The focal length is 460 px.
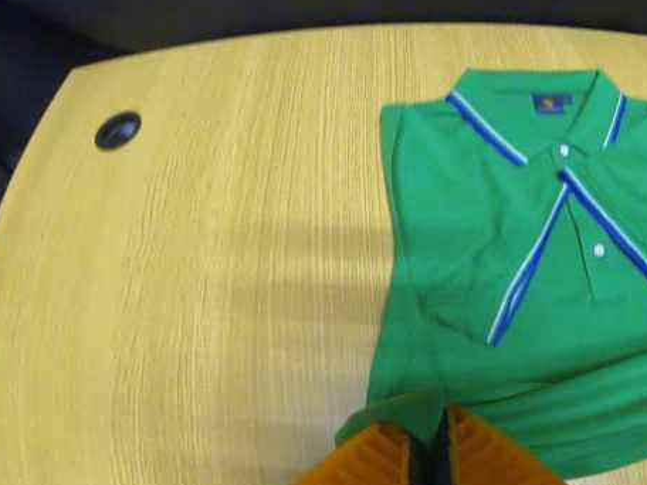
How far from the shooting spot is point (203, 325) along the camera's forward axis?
1.002ft

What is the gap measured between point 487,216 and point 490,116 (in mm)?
107

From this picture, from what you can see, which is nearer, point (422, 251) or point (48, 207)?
point (422, 251)

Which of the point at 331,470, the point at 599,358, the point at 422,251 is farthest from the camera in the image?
the point at 422,251

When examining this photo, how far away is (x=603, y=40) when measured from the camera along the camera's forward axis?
15.26 inches

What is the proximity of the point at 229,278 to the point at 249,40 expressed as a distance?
31.7cm

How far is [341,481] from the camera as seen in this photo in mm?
104

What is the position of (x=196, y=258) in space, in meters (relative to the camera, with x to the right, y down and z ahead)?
(-0.097, 0.014, 0.334)

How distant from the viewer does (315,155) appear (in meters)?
0.364

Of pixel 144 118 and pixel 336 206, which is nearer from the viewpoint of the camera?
pixel 336 206

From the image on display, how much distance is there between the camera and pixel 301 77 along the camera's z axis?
0.421m

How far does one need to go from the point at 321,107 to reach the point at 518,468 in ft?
1.199

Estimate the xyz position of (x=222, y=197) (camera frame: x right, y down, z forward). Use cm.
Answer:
(-8.3, -4.0, 35.9)

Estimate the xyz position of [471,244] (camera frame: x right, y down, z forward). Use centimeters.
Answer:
(10.0, 0.2, 29.5)

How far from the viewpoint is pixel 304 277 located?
0.310 metres

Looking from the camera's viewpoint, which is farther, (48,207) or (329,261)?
(48,207)

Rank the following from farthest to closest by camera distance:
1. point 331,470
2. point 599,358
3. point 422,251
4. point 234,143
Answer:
point 234,143 → point 422,251 → point 599,358 → point 331,470

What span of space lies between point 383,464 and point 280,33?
485mm

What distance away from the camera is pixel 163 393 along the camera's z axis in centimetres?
28.6

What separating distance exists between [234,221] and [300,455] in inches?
7.65

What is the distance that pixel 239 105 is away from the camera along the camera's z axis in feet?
1.369

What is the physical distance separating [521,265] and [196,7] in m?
0.430

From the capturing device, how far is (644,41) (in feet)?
1.243
